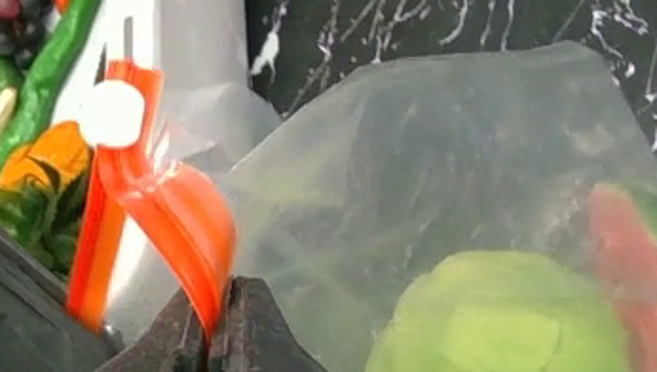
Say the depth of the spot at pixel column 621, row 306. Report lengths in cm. 35.4 cm
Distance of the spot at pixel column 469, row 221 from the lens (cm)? 39.4 cm
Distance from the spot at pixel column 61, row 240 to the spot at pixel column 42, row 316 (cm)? 18.9 cm
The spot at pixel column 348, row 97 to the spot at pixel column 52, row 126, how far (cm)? 20.6 cm
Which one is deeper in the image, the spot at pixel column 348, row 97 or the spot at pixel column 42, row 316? The spot at pixel column 348, row 97
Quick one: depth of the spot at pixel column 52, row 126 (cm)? 51.7 cm
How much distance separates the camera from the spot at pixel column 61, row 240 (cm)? 40.4 cm
